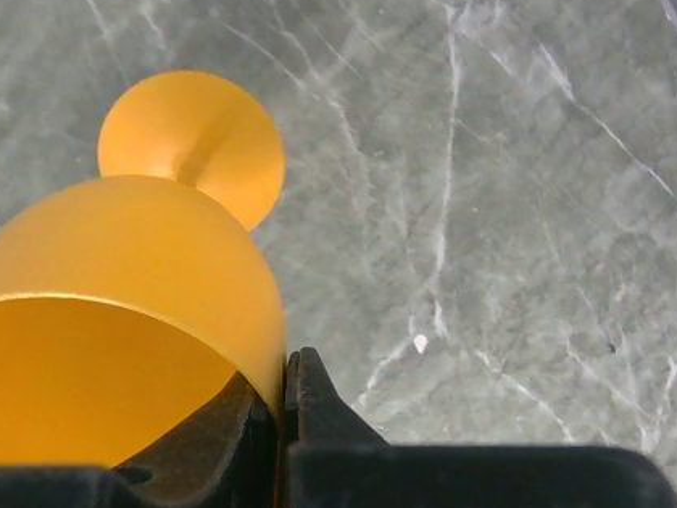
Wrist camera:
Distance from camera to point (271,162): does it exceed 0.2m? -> yes
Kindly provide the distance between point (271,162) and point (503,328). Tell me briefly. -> roughly 0.172m
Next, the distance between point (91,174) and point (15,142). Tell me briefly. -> Close to 0.051m.
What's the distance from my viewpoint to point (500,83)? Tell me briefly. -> 0.338m from the camera.
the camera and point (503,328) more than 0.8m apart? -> no
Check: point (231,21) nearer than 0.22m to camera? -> no
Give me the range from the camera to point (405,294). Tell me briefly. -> Depth: 0.362m.
